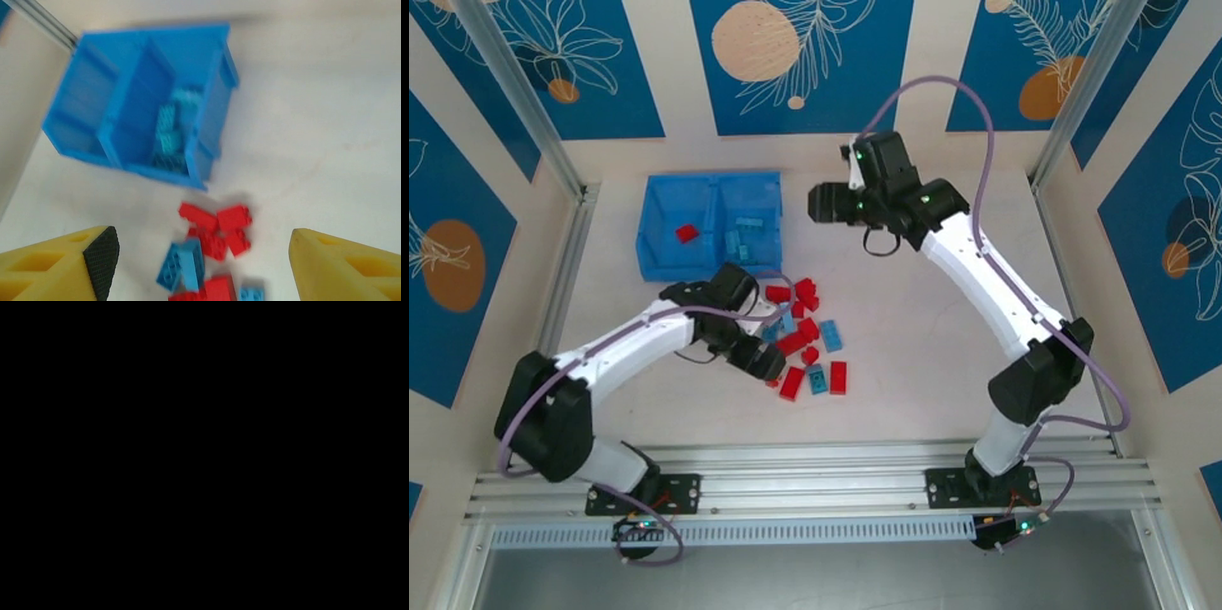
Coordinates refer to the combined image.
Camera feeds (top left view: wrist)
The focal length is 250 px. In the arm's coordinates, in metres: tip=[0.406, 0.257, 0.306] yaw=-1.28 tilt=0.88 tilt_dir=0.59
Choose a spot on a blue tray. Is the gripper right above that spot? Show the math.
Blue tray: at (135, 63)
Spot straight below the gripper: (270, 242)
Gap right in the image: about -0.180 m
Gap up in the image: about 0.271 m
Image right, in the arm's axes = (cos(yaw), sin(yaw)) = (cos(-1.28), sin(-1.28)) = (0.287, -0.958)
Image up, in the arm's axes = (-sin(yaw), cos(yaw)) = (0.958, 0.287)
Move = gap right * image right + gap up * image up = -0.180 * (0.287, -0.958) + 0.271 * (0.958, 0.287) = (0.208, 0.250) m
Goal = tip + move = (0.406, 0.257) + (0.208, 0.250) = (0.614, 0.507) m
Length of the move = sqrt(0.208^2 + 0.250^2) = 0.325 m
Lined up (within 0.02 m)? 0.325 >= 0.02, so no
